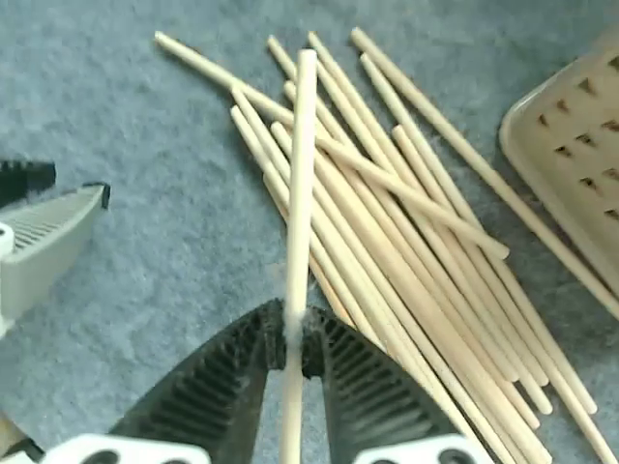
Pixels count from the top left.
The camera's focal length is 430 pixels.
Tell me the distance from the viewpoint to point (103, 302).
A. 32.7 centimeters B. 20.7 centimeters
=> B. 20.7 centimeters
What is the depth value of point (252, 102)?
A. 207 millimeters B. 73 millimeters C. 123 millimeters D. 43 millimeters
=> A. 207 millimeters
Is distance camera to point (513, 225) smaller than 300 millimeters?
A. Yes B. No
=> A. Yes
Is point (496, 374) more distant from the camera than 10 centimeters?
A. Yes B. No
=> A. Yes
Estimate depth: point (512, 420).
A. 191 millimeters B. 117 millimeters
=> A. 191 millimeters
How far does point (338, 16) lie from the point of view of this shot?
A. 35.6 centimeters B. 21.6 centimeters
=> B. 21.6 centimeters
